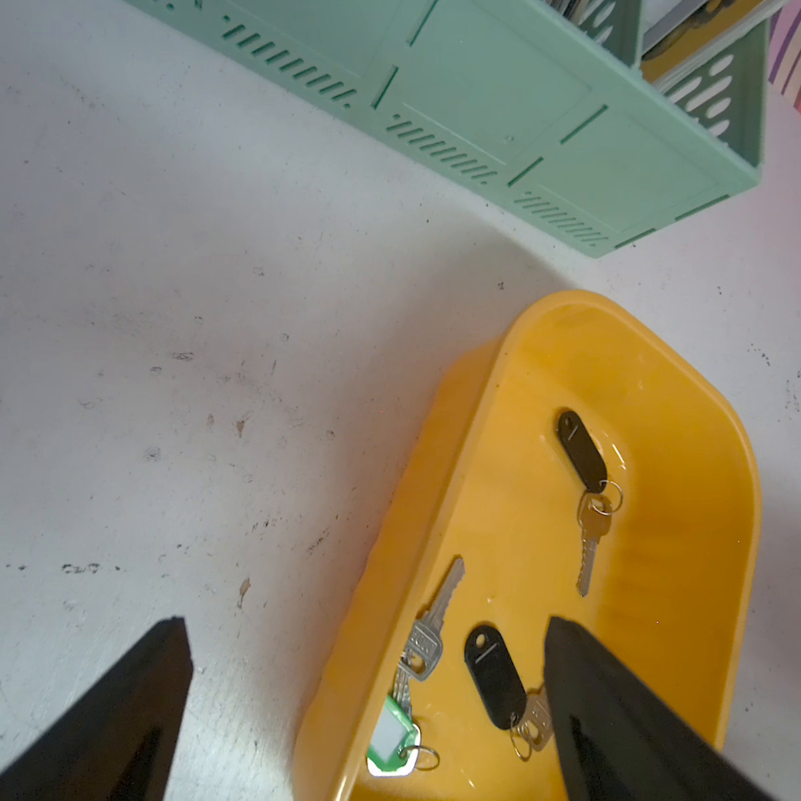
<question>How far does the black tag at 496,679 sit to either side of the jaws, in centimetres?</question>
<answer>Approximately 6.5 centimetres right.</answer>
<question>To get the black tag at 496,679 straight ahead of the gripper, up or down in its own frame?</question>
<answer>Move the gripper down.</answer>
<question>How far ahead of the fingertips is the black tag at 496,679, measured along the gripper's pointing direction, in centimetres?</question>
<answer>Something like 7.3 centimetres.</answer>
